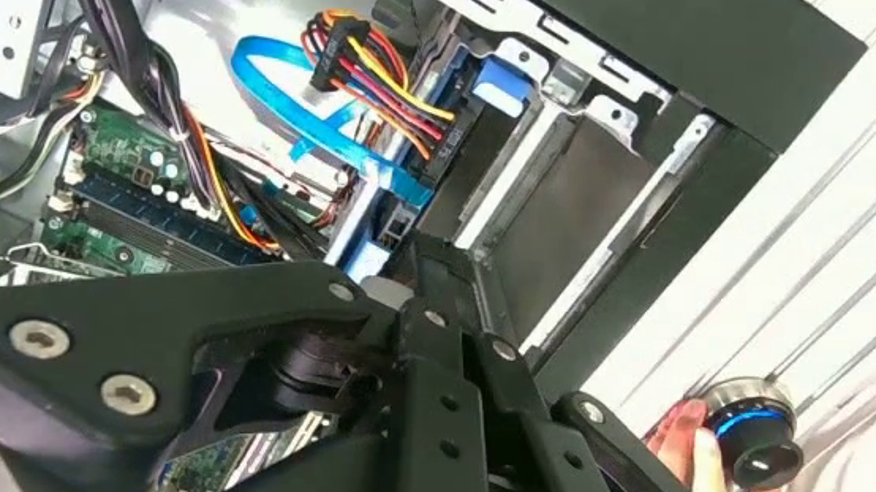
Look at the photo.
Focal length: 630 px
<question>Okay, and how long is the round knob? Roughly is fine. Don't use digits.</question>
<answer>Eight centimetres</answer>
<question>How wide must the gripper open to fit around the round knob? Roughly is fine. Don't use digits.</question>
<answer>Five centimetres</answer>
